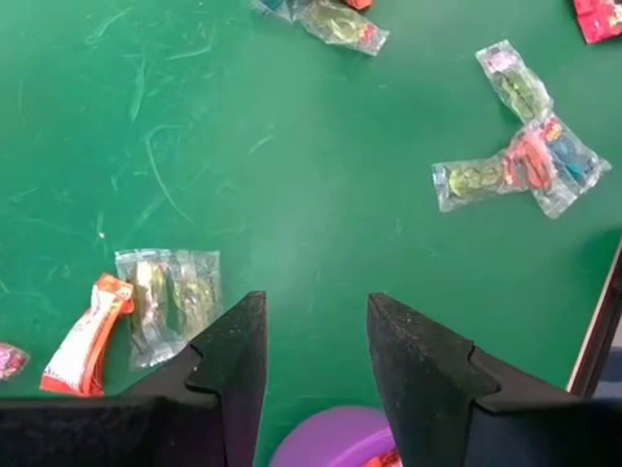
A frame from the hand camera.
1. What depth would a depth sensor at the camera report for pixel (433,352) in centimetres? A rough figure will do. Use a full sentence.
The z-distance from the camera to pixel (433,352) is 7 centimetres.
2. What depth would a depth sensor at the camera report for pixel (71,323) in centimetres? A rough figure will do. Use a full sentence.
The z-distance from the camera to pixel (71,323) is 26 centimetres.
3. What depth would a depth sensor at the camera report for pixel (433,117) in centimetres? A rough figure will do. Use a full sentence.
The z-distance from the camera to pixel (433,117) is 35 centimetres.
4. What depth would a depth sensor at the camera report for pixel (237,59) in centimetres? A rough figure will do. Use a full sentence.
The z-distance from the camera to pixel (237,59) is 31 centimetres.
